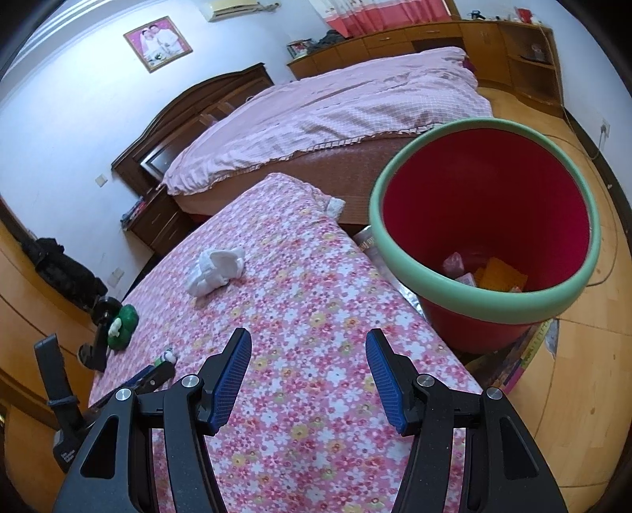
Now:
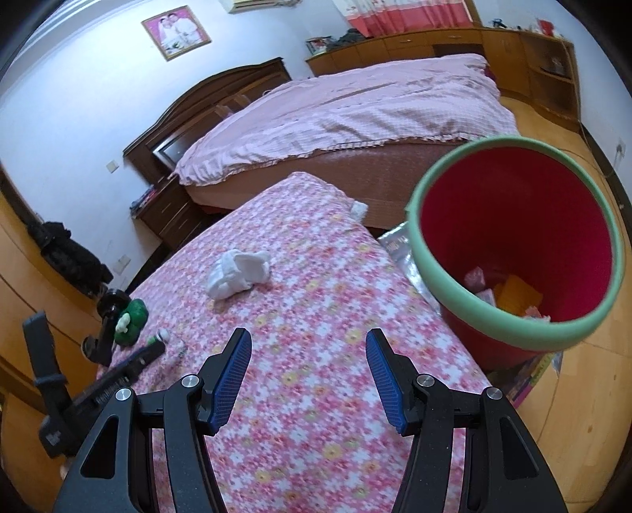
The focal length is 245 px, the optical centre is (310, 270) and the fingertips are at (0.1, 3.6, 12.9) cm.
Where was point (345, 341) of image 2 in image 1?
[309, 325]
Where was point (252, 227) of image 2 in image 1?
[230, 228]
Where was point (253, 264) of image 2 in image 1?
[228, 260]
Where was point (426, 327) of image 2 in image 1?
[387, 306]
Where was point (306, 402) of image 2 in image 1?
[275, 385]
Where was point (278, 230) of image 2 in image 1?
[253, 228]
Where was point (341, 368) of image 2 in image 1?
[306, 350]
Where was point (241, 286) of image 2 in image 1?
[218, 282]
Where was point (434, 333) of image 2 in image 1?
[395, 311]
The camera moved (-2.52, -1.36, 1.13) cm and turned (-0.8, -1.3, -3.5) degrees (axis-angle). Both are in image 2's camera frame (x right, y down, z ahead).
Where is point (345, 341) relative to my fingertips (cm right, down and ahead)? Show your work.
Same point in image 1: (309, 325)
Lens distortion: small
Corrected for the turn = (309, 325) rotated by (0.8, 1.3, 3.5) degrees = (311, 321)
Parallax in x = 311 - 345 = -34 px
Pixels from centre = 311 - 310 = 1 px
Depth = (focal length · move right - pixels from centre · move ahead) / parallax = (245 · (-2.52) - 1 · 1.13) / (-34) = (-617.4 - 1.13) / (-34) = -618.53 / (-34) = 18.2 cm
Right of the camera ≈ 2.6 cm
Down from the camera ≈ 5.5 cm
Offset = (right, down, depth) - fingertips = (2.6, 5.5, 18.2) - (0.1, 3.6, 12.9) = (2.5, 1.9, 5.3) cm
Between the fingers? no
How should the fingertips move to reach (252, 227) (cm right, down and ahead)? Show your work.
Same point in image 1: (230, 228)
Lens distortion: too large to triangulate
Depth ≈ 35.1 cm
Right of the camera ≈ -8.7 cm
Down from the camera ≈ -6.3 cm
Offset = (right, down, depth) - fingertips = (-8.7, -6.3, 35.1) - (0.1, 3.6, 12.9) = (-8.8, -9.9, 22.2) cm
Between the fingers? no
